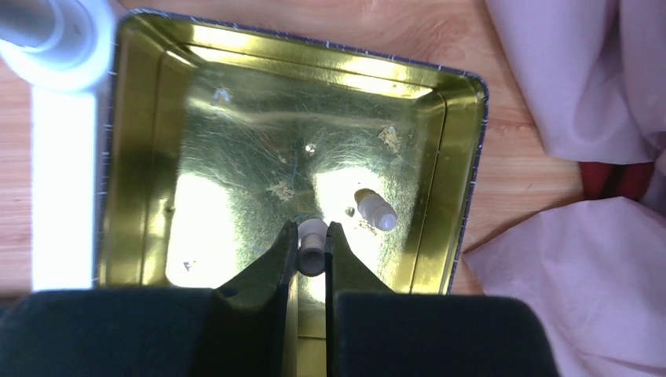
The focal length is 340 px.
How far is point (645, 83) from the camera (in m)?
0.158
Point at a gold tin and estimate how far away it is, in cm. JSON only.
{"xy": [271, 121], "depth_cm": 19.9}
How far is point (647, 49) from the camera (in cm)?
15.0
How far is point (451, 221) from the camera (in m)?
0.178
